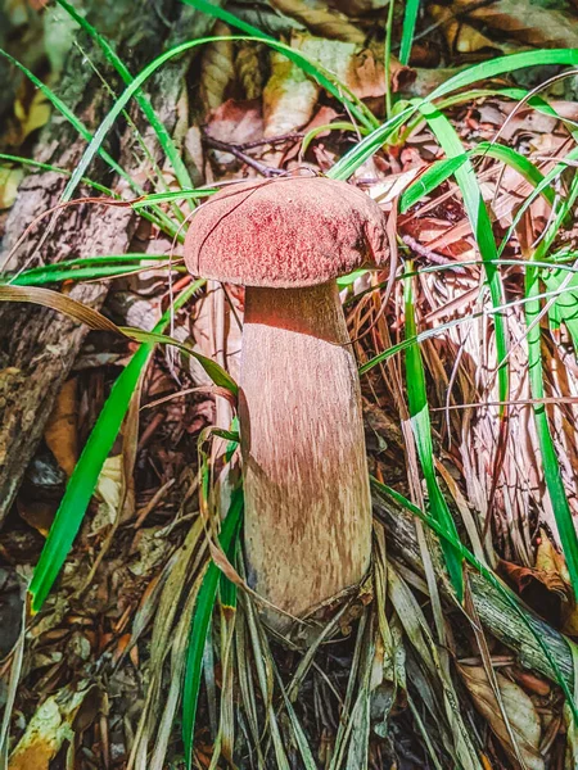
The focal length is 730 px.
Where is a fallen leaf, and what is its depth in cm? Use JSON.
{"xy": [514, 714], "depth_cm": 25.2}
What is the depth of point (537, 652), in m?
0.253
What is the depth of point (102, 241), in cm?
31.7
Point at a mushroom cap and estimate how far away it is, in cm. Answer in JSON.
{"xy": [285, 234], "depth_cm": 21.0}
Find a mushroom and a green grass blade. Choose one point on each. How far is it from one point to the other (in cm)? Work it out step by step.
Mushroom: at (297, 377), depth ≈ 23.7 cm
Green grass blade: at (91, 466), depth ≈ 22.6 cm
Offset in the image plane ≈ 7.0 cm
Depth offset = 23.7 - 22.6 = 1.1 cm
Straight-line distance = √(offset in the image plane² + depth offset²) = √(7.0² + 1.1²) = 7.1 cm
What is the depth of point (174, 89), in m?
0.356
